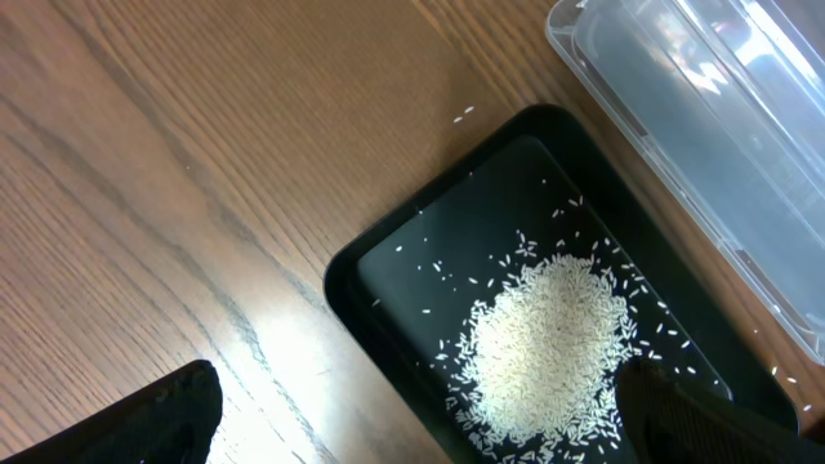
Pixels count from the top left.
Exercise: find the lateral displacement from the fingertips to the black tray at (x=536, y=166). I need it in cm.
right 8.4
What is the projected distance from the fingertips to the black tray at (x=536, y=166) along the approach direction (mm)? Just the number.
210
